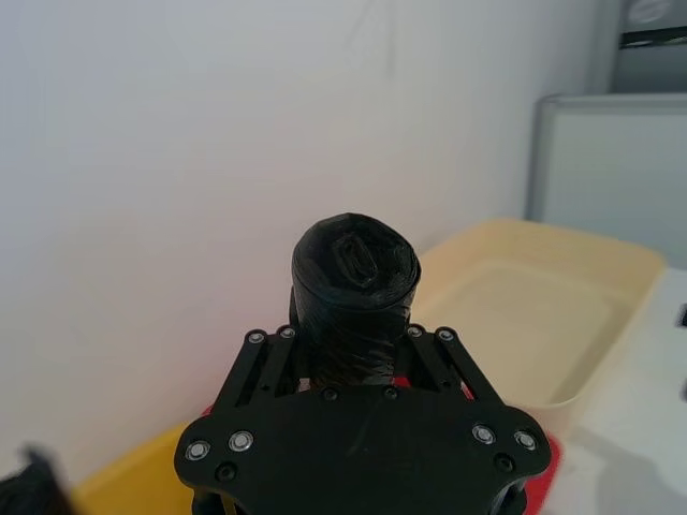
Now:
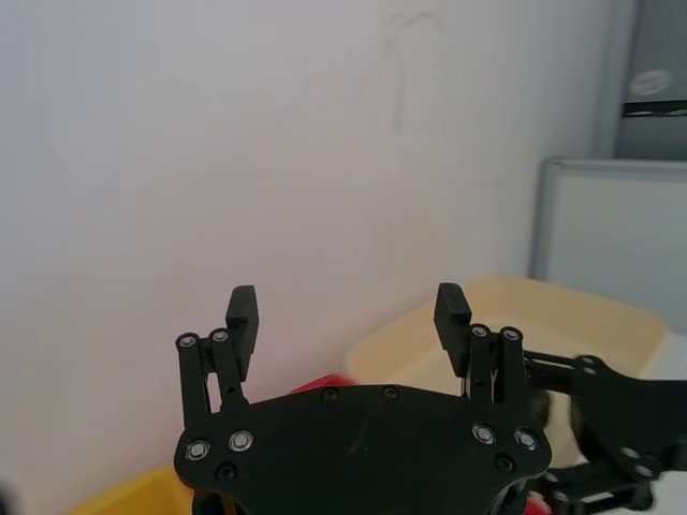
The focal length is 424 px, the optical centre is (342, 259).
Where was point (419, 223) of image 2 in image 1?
[480, 148]
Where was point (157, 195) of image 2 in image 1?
[240, 117]
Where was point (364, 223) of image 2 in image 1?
[427, 148]
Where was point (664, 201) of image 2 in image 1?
out of view
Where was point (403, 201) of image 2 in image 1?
[465, 124]
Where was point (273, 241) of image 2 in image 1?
[343, 165]
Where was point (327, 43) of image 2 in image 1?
out of view
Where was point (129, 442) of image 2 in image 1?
[221, 348]
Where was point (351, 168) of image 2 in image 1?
[417, 90]
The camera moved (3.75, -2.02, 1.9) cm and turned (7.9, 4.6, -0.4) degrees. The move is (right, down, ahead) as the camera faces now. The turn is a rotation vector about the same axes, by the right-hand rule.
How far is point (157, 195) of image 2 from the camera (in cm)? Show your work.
In image 1: (240, 117)
Lens distortion: small
Without the rotation = (240, 117) rotated by (-7.9, -4.6, 0.4) degrees = (208, 176)
Disparity in x = 208 - 157 = 51 px
Pixels from centre = 208 - 342 = -134 px
Depth = (focal length · move right - pixels from centre · move ahead) / disparity = (424 · 3.75 - (-134) · 1.9) / 51 = (1590 - (-254.6)) / 51 = 1844.6 / 51 = 36.2 cm
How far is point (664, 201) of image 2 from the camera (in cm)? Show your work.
In image 1: out of view, so can't triangulate
Depth ≈ 69.8 cm
